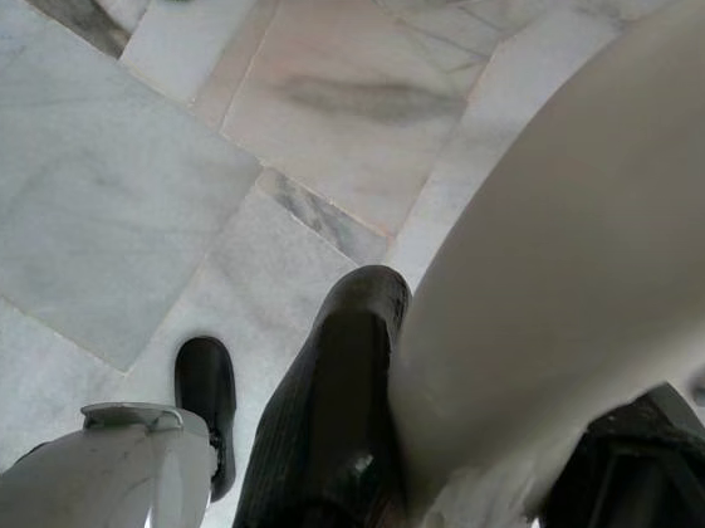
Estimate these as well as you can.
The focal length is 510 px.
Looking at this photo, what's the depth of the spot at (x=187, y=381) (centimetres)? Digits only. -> 63.7
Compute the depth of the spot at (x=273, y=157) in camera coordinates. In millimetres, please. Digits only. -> 678
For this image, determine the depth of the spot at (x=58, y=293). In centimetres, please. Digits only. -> 64.6
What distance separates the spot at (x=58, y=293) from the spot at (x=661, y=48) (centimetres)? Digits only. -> 71.2
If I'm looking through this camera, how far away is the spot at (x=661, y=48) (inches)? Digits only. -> 2.9
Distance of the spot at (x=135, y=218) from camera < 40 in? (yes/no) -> Yes
